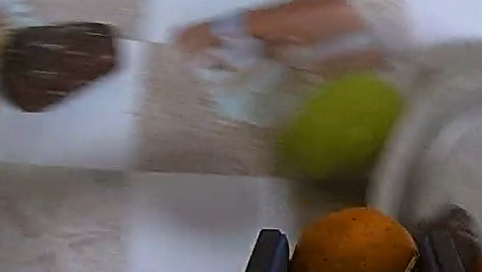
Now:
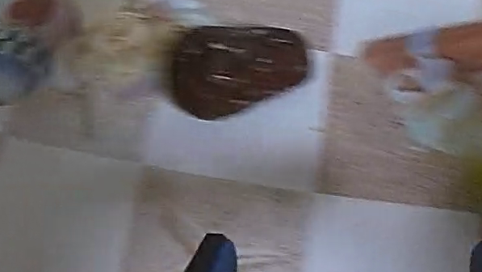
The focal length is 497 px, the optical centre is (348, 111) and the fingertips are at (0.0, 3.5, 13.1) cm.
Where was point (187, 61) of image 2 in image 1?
[11, 61]
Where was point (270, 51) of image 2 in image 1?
[83, 44]
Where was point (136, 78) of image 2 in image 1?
out of view
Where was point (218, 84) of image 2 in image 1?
[39, 78]
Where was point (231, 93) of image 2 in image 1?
[50, 86]
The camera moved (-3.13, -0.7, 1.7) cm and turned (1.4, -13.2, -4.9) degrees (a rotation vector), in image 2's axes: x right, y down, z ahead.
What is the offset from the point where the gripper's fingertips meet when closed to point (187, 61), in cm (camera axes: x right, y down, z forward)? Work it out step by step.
In image 1: (11, 61)
Lens distortion: too large to triangulate
Estimated depth ≈ 16.6 cm
Right of the camera ≈ -5.6 cm
Down from the camera ≈ -1.7 cm
Offset = (right, down, depth) - fingertips = (-5.6, -1.7, 16.6) - (0.0, 3.5, 13.1) = (-5.6, -5.2, 3.5) cm
Between the fingers? no
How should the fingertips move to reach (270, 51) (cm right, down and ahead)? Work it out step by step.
In image 1: (83, 44)
Lens distortion: too large to triangulate
Estimated depth ≈ 18.0 cm
Right of the camera = (x - centre x) * depth / focal length = (270 - 348) * 18.0 / 497 = -2.8 cm
Down from the camera = (y - centre y) * depth / focal length = (51 - 111) * 18.0 / 497 = -2.2 cm
Offset = (right, down, depth) - fingertips = (-2.8, -2.2, 18.0) - (0.0, 3.5, 13.1) = (-2.8, -5.7, 4.9) cm
Between the fingers? no
